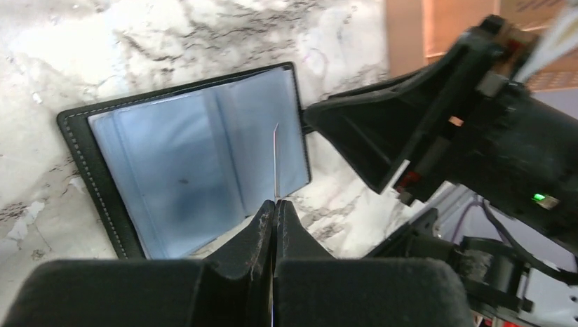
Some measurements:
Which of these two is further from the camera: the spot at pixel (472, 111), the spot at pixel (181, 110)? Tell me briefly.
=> The more distant is the spot at pixel (181, 110).
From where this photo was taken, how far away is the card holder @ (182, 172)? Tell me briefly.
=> 18.3cm, roughly.
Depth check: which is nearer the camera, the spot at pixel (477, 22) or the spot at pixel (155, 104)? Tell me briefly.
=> The spot at pixel (155, 104), by the look of it.
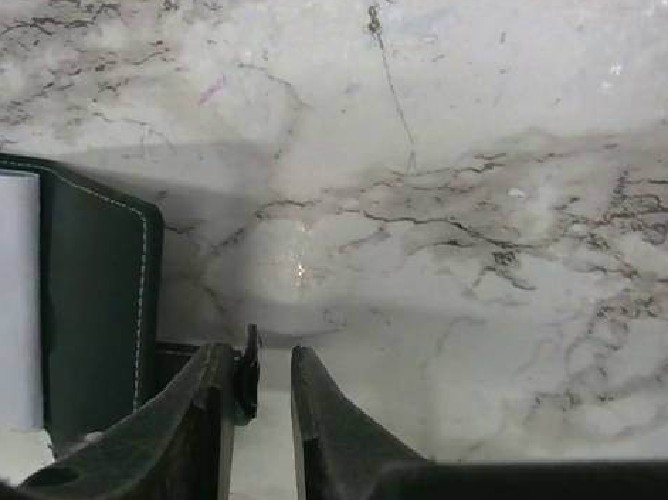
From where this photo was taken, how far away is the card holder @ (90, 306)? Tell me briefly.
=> 18.8cm, roughly.
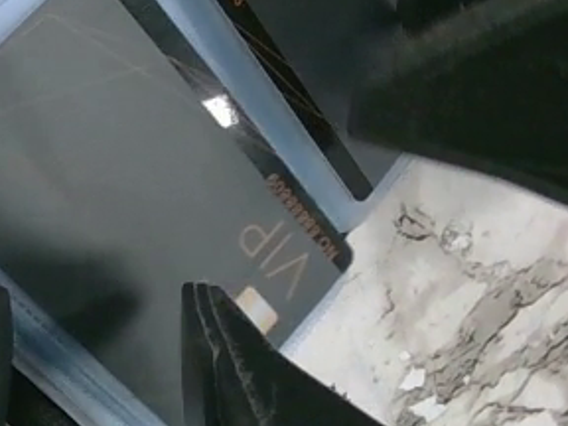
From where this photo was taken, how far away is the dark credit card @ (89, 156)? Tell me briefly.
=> 15.6cm, roughly.
